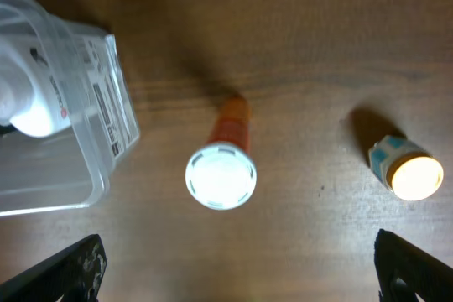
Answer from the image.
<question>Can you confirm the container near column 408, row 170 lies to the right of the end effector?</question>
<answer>yep</answer>
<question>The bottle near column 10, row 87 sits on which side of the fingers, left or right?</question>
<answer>Hmm, left.</answer>
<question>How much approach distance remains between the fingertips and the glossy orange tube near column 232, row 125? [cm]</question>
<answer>8.9 cm or so.</answer>
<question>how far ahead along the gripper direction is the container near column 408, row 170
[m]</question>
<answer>0.116 m along the approach axis.</answer>
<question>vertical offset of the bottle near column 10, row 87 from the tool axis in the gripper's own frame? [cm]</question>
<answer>The gripper should go 4.1 cm up.</answer>
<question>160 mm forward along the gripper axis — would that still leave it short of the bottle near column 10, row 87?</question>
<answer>nope</answer>
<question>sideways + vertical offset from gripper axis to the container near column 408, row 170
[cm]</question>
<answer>Shift 14.0 cm right and 3.2 cm down.</answer>
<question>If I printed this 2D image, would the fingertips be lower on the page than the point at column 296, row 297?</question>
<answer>Nope.</answer>
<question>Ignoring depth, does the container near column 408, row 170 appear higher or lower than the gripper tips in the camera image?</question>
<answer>In the camera image, the container near column 408, row 170 appears higher than the gripper tips.</answer>
